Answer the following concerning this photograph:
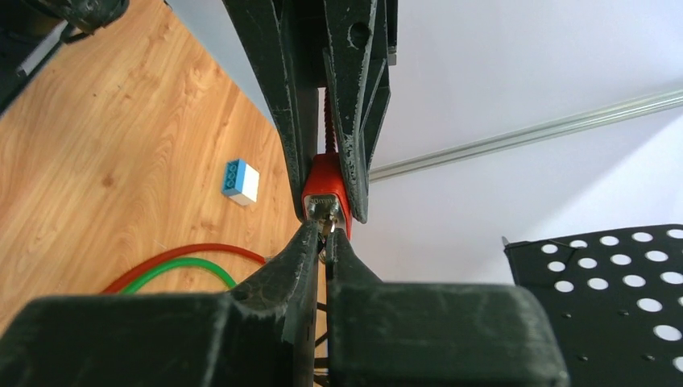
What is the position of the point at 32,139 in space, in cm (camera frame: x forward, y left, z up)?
(36.0, 32.1, 5.4)

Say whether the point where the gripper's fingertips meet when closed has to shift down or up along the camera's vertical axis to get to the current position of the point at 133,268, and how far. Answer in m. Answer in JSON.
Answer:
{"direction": "down", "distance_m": 0.078}

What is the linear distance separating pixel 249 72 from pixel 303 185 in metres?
0.683

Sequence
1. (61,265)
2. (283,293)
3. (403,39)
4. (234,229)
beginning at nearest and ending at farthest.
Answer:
1. (283,293)
2. (61,265)
3. (234,229)
4. (403,39)

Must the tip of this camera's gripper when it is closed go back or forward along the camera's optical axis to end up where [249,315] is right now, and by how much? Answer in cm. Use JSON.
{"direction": "back", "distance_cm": 10.7}

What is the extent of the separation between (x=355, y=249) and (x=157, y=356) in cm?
92.2

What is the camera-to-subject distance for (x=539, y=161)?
2.782ft

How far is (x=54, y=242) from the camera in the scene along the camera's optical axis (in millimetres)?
357

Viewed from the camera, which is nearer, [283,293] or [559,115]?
[283,293]

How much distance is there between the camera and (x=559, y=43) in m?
0.694

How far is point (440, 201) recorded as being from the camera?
2.971 feet

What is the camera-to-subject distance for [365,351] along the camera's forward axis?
0.031 meters

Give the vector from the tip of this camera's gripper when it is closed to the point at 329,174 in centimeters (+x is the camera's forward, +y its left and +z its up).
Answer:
(0.1, -0.2, 2.5)

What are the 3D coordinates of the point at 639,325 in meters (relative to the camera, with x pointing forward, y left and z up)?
(0.431, -0.380, -0.168)

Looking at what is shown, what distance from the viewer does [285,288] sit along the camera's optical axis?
0.266ft

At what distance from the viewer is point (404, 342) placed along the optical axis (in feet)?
0.102

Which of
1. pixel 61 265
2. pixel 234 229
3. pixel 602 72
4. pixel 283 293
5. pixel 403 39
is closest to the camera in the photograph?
pixel 283 293

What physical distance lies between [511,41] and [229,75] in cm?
59.7

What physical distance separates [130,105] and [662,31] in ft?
3.137

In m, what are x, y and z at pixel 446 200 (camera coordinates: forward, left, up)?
(0.900, -0.283, -0.023)

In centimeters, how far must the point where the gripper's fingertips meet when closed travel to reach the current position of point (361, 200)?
2.2

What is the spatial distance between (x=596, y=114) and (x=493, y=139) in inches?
9.15

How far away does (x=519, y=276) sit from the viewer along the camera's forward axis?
0.554m

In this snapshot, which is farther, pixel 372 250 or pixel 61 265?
pixel 372 250

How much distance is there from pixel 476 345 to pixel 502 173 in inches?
36.89

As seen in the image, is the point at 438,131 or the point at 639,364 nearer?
the point at 639,364

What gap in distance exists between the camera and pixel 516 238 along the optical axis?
77.6 cm
